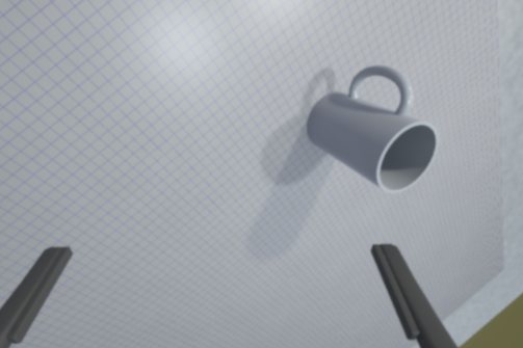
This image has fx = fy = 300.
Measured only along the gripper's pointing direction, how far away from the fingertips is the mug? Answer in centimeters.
around 16 centimeters
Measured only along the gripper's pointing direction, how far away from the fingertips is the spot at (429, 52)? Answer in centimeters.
around 31 centimeters
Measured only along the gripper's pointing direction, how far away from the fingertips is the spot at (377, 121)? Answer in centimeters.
around 17 centimeters
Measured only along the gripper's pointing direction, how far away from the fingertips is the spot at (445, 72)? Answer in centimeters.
around 32 centimeters
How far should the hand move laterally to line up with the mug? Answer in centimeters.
right 12 centimeters
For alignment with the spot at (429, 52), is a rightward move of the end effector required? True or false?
true
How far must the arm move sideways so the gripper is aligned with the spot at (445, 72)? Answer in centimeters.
right 27 centimeters
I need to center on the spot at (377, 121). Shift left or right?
right
